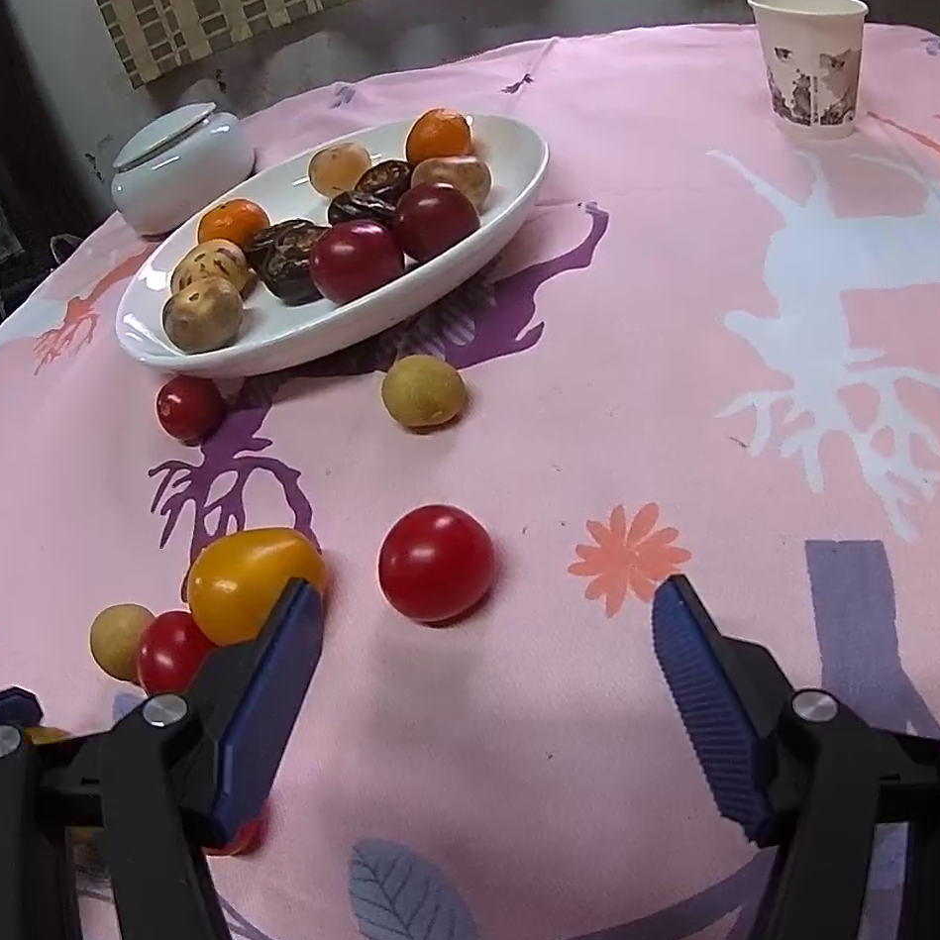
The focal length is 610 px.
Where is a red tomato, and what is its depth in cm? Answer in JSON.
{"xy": [434, 563], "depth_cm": 15.3}
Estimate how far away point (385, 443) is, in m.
0.217
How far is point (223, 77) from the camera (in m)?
1.014
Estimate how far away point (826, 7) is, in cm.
26.0
